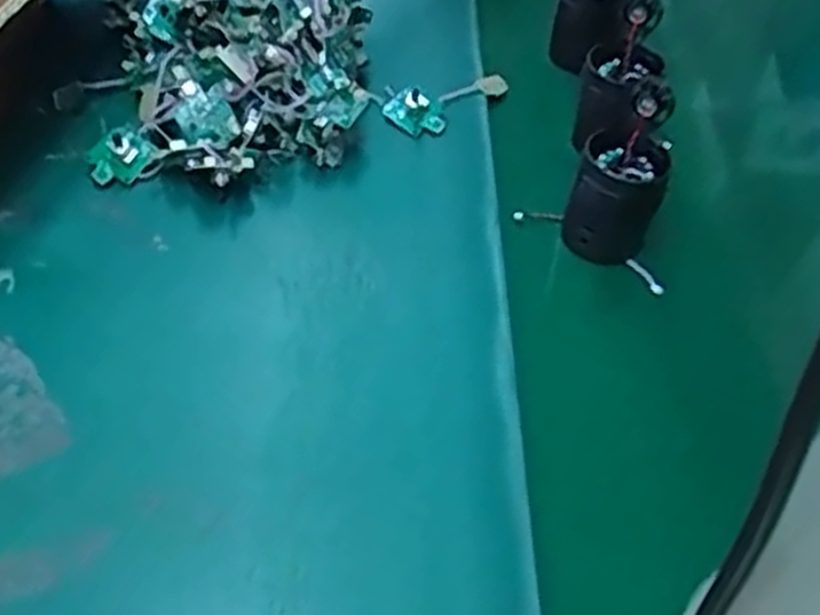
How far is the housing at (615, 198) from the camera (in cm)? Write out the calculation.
Endpoints: (641, 135), (600, 265)
True size ~ 8.6 cm
Size in pixels = sqrt((641 - 600)**2 + (265 - 135)**2) = 136 px
Focal length ~ 910 px
Depth = focal length * true size / size in pixels = 910 * 8.6 / 136 = 57.5 cm
